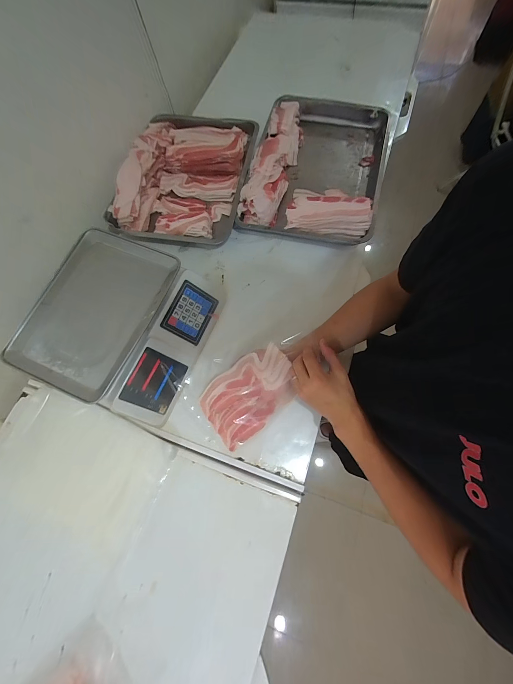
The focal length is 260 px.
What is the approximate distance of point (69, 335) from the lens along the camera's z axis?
0.52m

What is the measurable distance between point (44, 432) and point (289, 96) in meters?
1.05

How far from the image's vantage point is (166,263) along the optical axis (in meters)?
0.55

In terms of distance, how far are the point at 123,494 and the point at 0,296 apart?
1.688ft

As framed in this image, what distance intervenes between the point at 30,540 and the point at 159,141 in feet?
3.15

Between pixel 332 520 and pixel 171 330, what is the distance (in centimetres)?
188.0

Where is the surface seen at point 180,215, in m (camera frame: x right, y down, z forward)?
(-0.193, -0.321, 0.662)

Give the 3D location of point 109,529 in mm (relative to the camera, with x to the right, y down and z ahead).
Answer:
(-272, 349, 485)

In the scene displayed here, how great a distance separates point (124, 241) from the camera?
22.28 inches

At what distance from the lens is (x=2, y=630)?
0.45m

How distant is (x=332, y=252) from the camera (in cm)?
65.8

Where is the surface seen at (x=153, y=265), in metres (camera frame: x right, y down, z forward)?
(-0.219, -0.163, 0.556)

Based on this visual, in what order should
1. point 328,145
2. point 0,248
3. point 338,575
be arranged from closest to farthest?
point 0,248
point 328,145
point 338,575

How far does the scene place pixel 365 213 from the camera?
573 millimetres

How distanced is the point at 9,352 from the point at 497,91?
8.304 ft

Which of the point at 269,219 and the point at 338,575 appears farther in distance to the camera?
the point at 338,575

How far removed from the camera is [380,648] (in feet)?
4.87

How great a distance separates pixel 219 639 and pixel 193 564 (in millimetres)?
117

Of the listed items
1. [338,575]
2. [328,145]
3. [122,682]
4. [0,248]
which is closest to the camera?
[122,682]

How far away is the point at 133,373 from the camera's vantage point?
50.9 cm

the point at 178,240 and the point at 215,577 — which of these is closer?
the point at 215,577

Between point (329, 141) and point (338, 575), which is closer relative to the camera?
point (329, 141)

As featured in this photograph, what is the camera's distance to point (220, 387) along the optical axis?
0.54 metres
